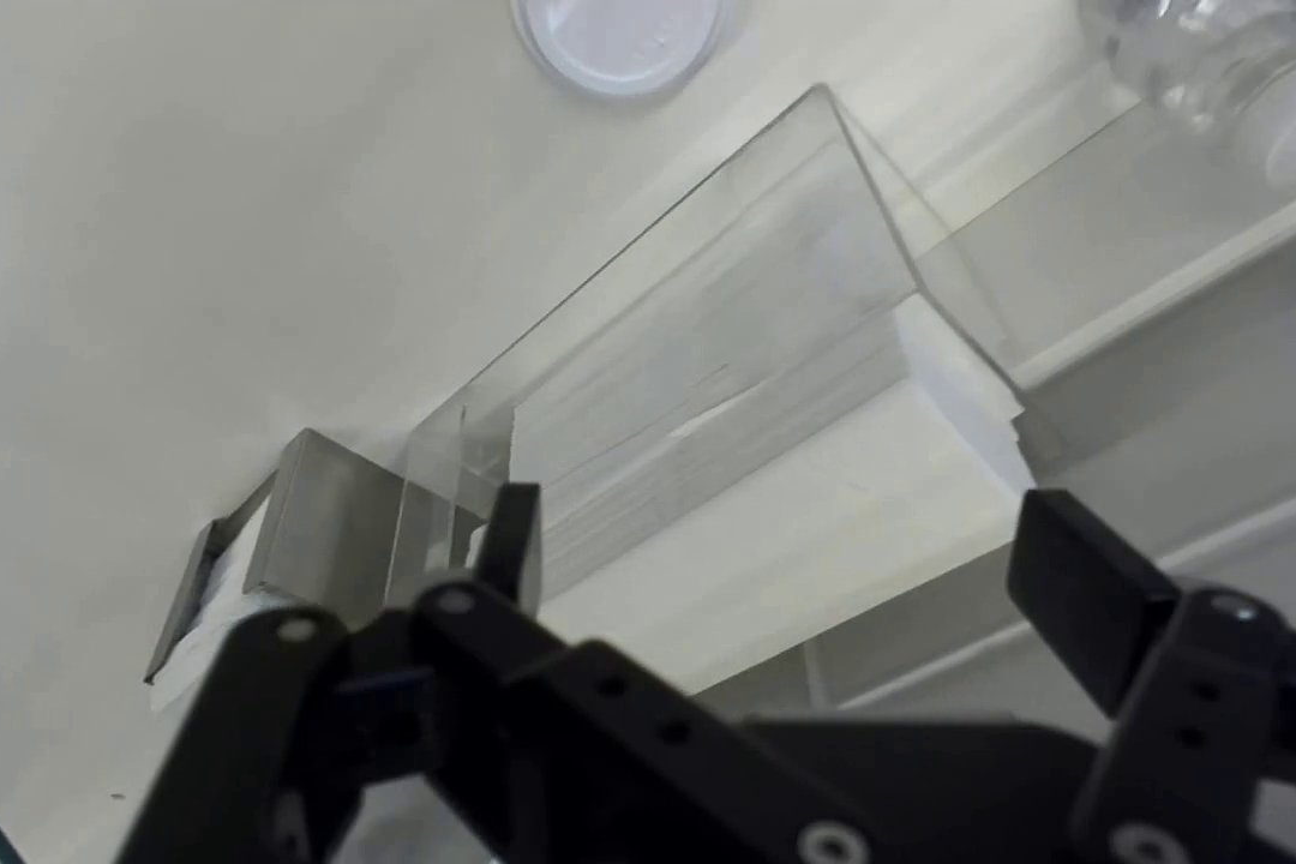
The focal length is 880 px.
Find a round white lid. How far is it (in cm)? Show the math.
Pixel: (624, 46)
Endpoints: (531, 48), (711, 48)
Size in the image = 711 - 531 = 180 px
Actual size ~ 7.4 cm
Distance = focal length * actual size / size in the image = 880 * 7.4 / 180 = 36.2 cm
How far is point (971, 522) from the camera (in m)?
0.29
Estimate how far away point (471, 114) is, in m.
0.40
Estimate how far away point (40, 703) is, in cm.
76.8
